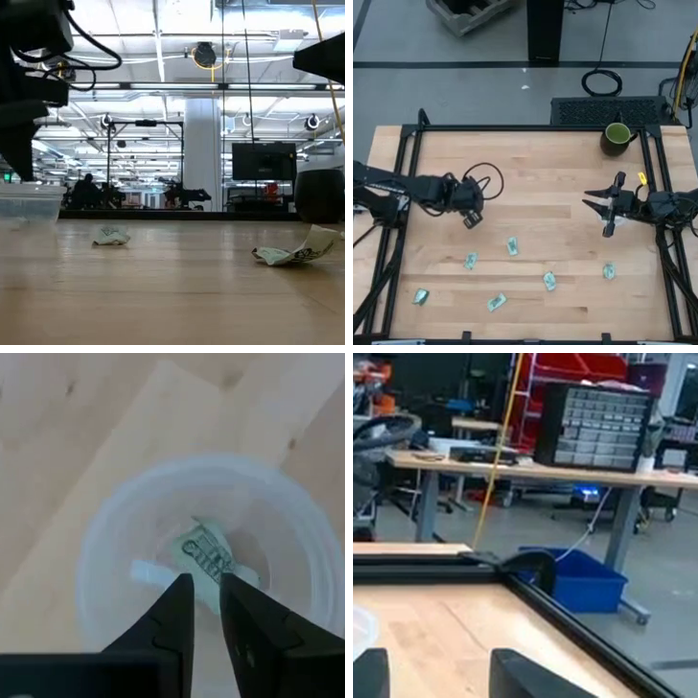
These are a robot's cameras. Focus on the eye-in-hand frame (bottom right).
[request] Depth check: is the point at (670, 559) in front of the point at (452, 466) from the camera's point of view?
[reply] no
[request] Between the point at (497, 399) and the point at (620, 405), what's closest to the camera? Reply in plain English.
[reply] It looks like the point at (620, 405) is nearer.
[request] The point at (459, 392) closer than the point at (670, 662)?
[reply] no
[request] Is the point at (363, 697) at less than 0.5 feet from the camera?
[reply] yes
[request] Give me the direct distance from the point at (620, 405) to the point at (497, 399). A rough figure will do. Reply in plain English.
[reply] Somewhere around 5 feet.
